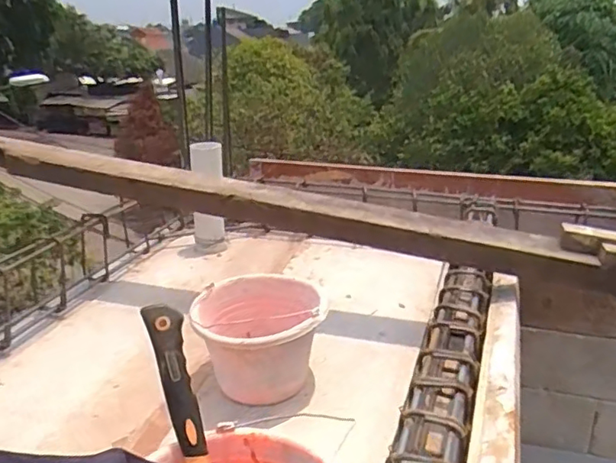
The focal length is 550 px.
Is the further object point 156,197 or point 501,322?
point 156,197

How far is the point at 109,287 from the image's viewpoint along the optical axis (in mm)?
1373

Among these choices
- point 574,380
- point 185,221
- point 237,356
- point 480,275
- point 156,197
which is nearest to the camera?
point 237,356

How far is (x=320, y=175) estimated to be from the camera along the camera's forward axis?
1.70 meters

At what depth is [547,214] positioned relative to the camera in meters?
1.49

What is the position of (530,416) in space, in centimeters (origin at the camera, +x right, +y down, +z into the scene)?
(65.2, 54.2, 162.5)

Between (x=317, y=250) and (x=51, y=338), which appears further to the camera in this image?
(x=317, y=250)

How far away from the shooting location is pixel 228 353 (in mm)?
881

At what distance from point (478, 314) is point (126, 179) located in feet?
2.72

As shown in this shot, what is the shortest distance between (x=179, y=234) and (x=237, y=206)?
19.75 inches

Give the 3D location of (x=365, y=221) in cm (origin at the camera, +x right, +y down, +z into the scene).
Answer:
(11.8, -2.1, 114.2)

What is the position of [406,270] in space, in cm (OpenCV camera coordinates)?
(24.4, 9.8, 137.6)

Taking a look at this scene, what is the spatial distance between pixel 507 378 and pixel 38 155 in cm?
111.5

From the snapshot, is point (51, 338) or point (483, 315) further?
point (51, 338)

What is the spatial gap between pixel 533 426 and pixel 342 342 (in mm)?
846

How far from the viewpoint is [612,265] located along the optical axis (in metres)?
1.00

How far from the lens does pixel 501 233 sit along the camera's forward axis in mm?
1112

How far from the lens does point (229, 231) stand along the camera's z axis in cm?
171.9

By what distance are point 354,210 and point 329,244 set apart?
0.47 m

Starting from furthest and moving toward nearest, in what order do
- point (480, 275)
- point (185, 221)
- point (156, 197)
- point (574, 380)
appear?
1. point (185, 221)
2. point (574, 380)
3. point (156, 197)
4. point (480, 275)

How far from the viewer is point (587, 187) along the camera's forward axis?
4.881 feet

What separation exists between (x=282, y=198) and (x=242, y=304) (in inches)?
10.72

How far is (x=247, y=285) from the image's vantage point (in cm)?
106.3
